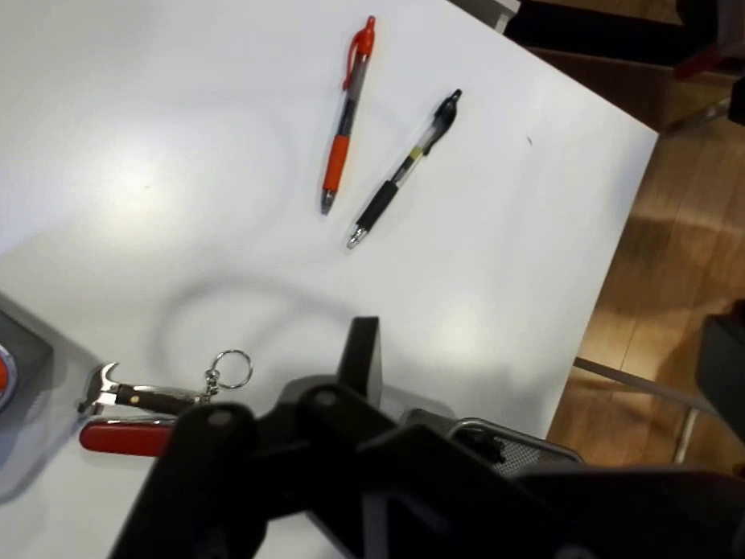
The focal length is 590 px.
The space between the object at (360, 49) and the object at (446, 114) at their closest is 2 centimetres.
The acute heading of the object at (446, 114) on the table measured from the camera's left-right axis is 54°.
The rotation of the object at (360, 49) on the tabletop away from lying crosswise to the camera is 76°.
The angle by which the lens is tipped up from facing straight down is 13°.
